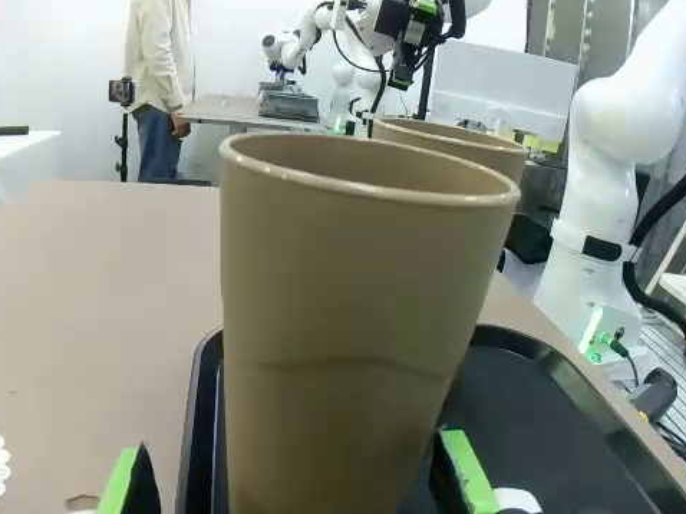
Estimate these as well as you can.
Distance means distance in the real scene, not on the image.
Measured point to point, the spot at pixel (x=457, y=115) and the spot at pixel (x=511, y=105) are 0.250 metres apart.
The camera depth at the spot at pixel (x=511, y=105) is 2.108 metres.
Of the spot at pixel (x=437, y=468) and the spot at pixel (x=181, y=73), the one with the larger depth is the spot at pixel (x=181, y=73).
